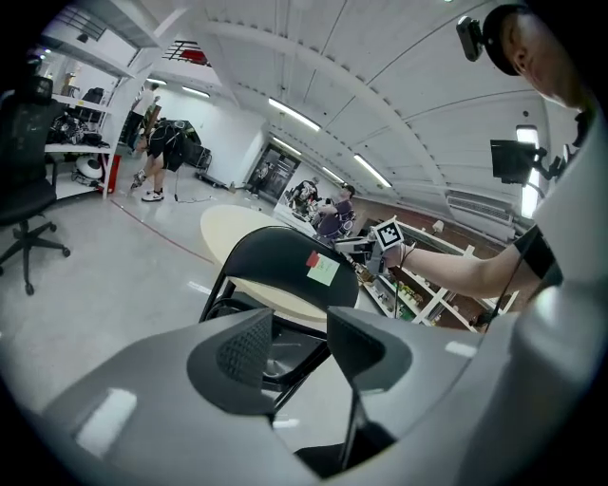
direct distance point [229, 120]–point [342, 295] (metres): 5.78
est. distance point [177, 191] to point [224, 153] (metres): 2.66
proximity winner point [342, 295] vs point [177, 191]: point [342, 295]
closer to camera (point [229, 120] vs point [262, 280]): point [262, 280]
point [224, 153] range from camera (metres): 4.04
viewer distance to point [385, 312] (metres): 2.40
depth to point [330, 252] (metres): 0.43
